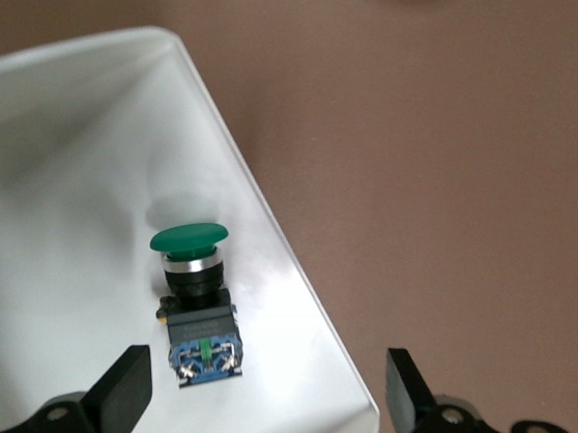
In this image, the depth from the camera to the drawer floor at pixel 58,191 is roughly 23.9 cm.
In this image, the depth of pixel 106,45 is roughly 16.8 cm.
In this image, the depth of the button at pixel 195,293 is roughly 22.8 cm.
